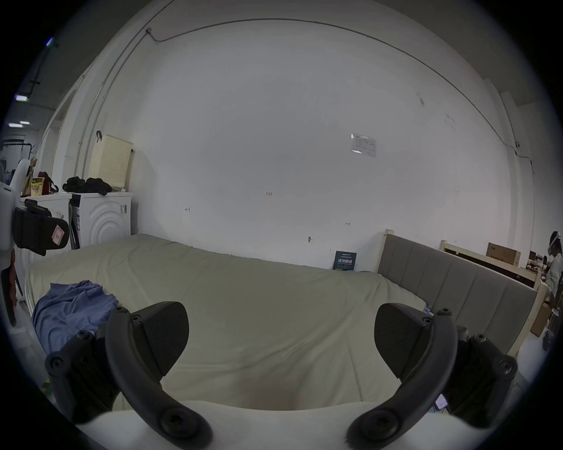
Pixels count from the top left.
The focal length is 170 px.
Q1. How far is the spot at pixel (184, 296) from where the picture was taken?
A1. 21.1 in

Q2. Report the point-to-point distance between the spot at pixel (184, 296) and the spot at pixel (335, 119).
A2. 57.9 in

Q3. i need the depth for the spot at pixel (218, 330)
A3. 16.5 in

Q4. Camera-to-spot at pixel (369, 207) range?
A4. 46.0 in

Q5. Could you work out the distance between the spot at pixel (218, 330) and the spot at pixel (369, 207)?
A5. 48.7 in

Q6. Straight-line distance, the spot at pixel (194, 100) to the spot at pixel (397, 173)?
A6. 74.1 in

